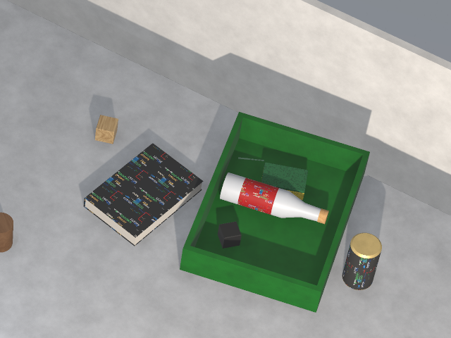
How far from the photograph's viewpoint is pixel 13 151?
14.680 ft

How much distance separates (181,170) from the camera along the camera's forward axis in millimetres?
4450

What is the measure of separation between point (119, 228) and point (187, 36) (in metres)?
0.648

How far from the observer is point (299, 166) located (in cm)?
452.9

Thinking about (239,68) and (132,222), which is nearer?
(132,222)

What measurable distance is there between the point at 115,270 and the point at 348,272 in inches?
19.19

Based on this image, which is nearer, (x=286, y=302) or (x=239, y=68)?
(x=286, y=302)

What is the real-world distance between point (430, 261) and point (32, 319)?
86.2cm

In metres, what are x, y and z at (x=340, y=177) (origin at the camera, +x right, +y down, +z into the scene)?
(0.251, 0.019, 4.521)

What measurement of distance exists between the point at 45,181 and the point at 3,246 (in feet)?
0.694

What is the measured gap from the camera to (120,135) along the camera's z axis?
453.4 cm

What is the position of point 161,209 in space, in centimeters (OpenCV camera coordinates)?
(-13.7, 8.6, 437.8)

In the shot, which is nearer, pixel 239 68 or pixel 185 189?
pixel 185 189

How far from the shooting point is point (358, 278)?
169.37 inches

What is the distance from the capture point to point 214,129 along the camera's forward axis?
4573 millimetres

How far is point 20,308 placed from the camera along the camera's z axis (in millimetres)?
4219

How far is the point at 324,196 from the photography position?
4484 mm
